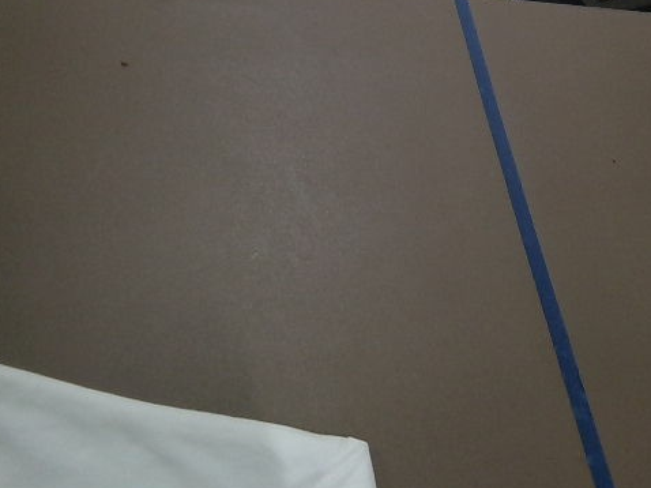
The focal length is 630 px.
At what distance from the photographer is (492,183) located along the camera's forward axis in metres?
0.36

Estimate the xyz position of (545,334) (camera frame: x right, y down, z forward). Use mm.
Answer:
(113, 46, 320)

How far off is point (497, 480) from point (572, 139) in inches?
8.60

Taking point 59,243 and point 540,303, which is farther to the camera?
point 540,303

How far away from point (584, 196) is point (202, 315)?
0.23 meters

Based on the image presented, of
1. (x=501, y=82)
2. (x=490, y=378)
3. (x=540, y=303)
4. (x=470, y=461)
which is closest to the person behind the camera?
(x=470, y=461)

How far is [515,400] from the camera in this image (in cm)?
29.9

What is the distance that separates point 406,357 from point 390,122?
14.1 cm

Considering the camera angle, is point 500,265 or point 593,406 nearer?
point 593,406

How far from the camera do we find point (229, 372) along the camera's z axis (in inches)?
10.85

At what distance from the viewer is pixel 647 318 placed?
34.0 centimetres

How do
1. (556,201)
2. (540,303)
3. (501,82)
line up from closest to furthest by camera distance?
(540,303) < (556,201) < (501,82)

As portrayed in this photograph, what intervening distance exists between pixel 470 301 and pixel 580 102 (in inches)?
6.97

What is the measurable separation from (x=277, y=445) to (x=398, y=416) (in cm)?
5.7

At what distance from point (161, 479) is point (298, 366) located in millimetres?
73

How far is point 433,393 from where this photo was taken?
0.29 metres

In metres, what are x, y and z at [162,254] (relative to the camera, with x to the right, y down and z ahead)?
(-0.076, 0.005, 0.295)

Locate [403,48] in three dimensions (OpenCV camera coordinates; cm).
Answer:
(4.9, -12.3, 39.5)

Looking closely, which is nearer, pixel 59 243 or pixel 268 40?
pixel 59 243

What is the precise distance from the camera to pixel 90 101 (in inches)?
12.83

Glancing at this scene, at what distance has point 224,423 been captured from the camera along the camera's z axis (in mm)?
264

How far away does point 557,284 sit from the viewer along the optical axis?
1.104 ft

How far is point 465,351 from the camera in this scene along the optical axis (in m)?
0.31
